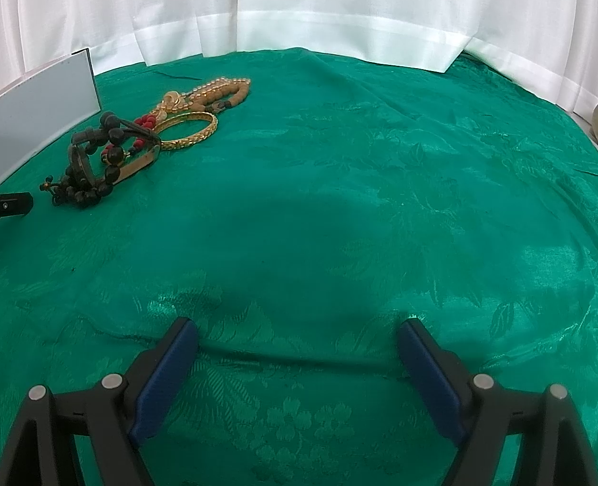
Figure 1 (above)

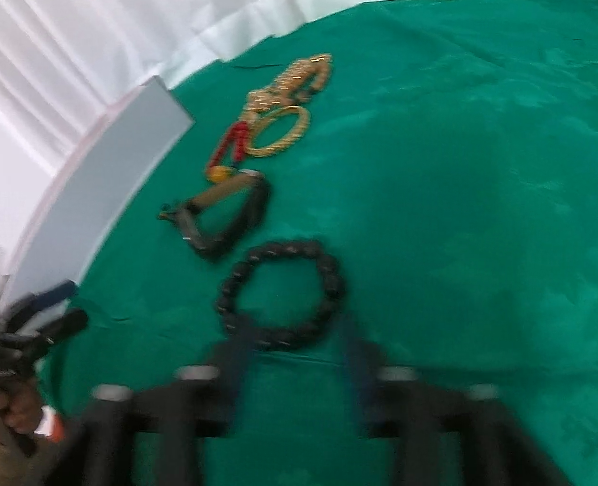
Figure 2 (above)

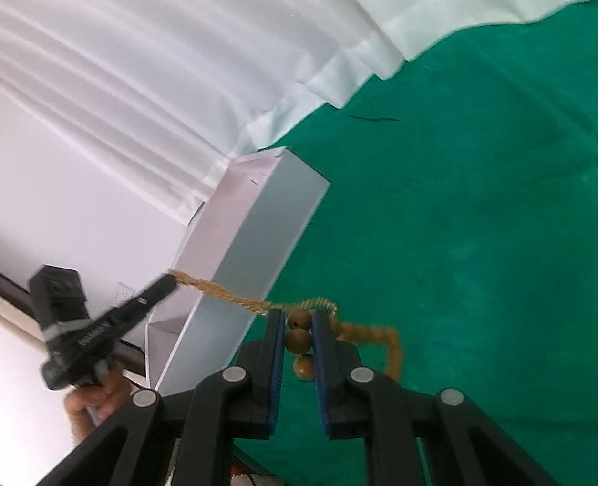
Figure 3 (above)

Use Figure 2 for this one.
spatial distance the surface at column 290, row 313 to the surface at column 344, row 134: 13.5 centimetres
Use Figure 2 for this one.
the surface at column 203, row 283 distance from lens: 19.2 centimetres
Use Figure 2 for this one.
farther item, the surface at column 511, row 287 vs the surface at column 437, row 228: the surface at column 437, row 228
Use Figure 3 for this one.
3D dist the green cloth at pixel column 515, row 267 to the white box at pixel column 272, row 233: 35.8 centimetres
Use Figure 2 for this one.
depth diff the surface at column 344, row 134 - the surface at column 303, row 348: 7.0 centimetres
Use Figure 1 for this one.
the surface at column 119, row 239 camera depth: 14.6 centimetres
